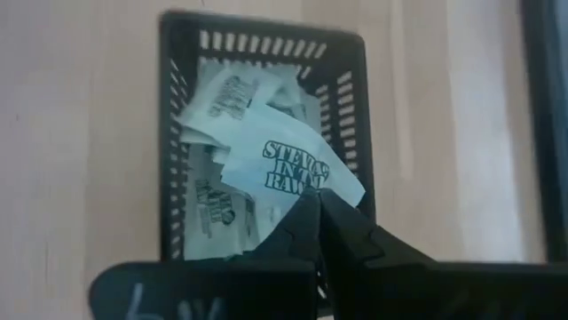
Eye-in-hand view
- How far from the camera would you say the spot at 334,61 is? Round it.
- 18 centimetres
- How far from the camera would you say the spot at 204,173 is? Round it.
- 16 centimetres
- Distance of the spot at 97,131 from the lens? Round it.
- 17 centimetres
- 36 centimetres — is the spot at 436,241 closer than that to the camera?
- yep
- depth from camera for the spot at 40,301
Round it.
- 16 centimetres
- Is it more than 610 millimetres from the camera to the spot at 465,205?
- nope
